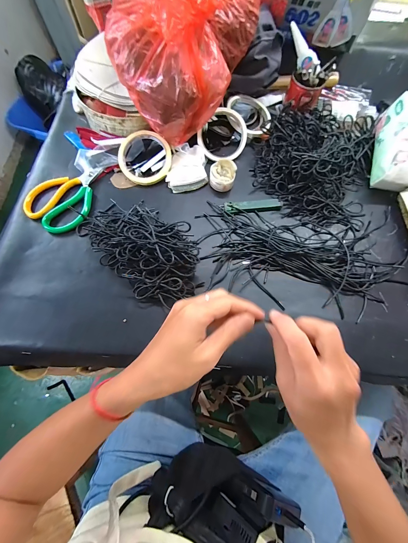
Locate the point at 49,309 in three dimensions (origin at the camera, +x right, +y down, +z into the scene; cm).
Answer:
(-22.5, 5.6, 33.1)

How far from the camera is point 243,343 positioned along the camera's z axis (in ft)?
1.029

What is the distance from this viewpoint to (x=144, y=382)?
0.188m

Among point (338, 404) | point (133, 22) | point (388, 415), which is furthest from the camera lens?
point (388, 415)

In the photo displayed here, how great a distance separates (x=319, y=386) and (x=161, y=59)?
17.31 inches

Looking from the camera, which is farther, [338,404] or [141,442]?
[141,442]

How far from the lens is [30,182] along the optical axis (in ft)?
1.394

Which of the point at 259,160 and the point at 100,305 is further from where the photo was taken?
the point at 259,160

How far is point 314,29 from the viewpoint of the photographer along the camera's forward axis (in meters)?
0.417

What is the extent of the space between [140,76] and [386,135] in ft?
1.393

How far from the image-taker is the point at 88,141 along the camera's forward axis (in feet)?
1.419

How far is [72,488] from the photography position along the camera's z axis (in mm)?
471

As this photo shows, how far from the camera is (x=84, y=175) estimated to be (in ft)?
1.321

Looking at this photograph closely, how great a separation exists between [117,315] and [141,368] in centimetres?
15.1

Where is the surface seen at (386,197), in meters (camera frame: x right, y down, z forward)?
(0.341, -0.138, 0.424)

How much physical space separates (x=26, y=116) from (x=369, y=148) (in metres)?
1.637

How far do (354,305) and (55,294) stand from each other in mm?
449

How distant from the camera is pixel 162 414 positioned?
39.6cm

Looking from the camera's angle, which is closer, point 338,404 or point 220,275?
point 338,404

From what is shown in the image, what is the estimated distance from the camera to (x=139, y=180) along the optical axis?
0.410 metres

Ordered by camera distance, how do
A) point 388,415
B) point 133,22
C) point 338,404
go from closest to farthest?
point 338,404
point 133,22
point 388,415

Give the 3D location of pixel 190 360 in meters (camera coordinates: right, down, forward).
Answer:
(-0.011, 0.073, 0.186)

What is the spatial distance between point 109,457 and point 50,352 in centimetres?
20.8
